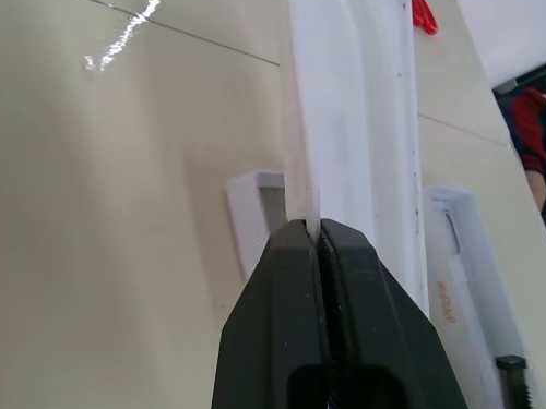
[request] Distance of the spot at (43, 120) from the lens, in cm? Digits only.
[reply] 17.3
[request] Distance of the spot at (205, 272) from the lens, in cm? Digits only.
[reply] 20.1
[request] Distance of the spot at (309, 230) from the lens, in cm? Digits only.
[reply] 9.2
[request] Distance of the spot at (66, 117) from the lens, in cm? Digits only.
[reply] 18.0
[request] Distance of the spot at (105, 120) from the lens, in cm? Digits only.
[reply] 19.1
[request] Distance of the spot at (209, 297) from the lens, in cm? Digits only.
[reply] 19.8
